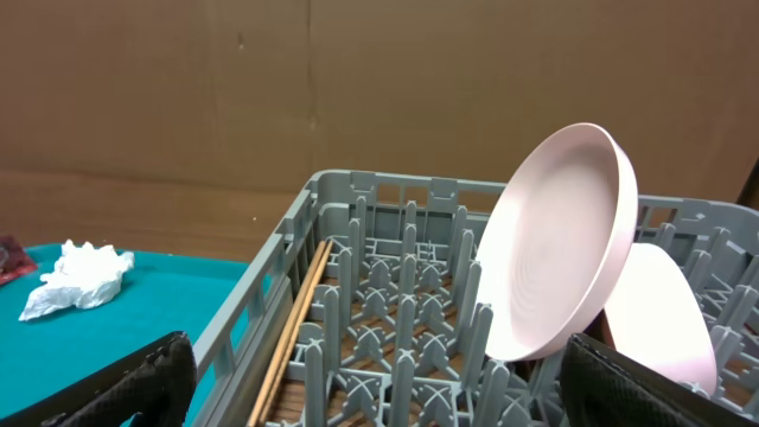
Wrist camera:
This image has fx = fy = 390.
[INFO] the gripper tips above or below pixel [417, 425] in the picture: above
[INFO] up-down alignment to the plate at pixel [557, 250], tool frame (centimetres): down: 7.1
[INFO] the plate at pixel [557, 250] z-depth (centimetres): 28.0
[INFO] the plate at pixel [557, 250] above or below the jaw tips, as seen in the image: above
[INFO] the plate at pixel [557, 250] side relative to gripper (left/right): right
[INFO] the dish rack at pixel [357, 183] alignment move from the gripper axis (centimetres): left: 2.4; down: 8.4
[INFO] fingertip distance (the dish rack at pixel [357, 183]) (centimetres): 35.9
